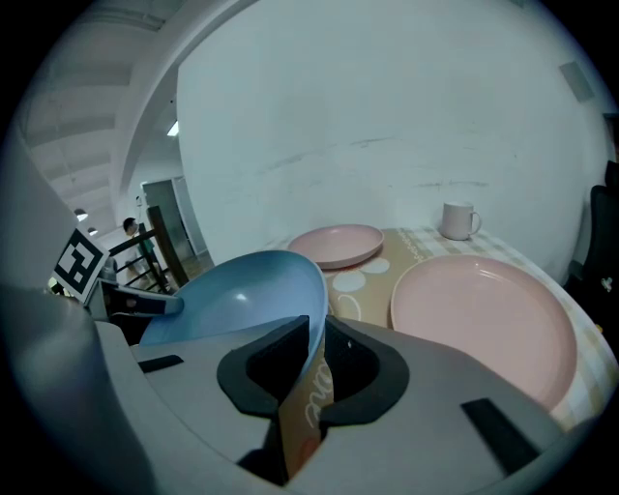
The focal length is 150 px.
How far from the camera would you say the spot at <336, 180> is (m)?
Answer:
It's 0.46 m away.
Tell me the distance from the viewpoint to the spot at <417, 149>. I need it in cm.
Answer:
34 cm, roughly.
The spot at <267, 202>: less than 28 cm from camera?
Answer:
No
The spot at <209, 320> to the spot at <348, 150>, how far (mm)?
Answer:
approx 542 mm
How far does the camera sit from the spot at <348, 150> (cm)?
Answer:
The camera is 41 cm from the spot at <348, 150>.
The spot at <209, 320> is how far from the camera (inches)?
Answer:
Somewhere near 7 in.
